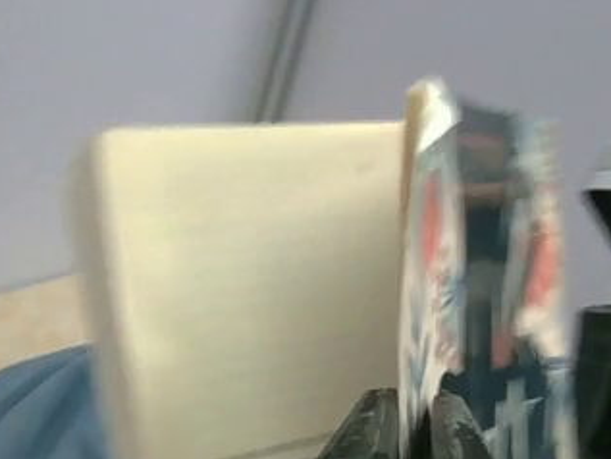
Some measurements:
What distance separates the surface at x=172, y=375 from the camera?
149 millimeters.
How far from the camera would you say the surface at x=239, y=91 is?
994 millimeters.
What's the z-distance of the surface at x=525, y=346 from the camera?
205 millimeters.
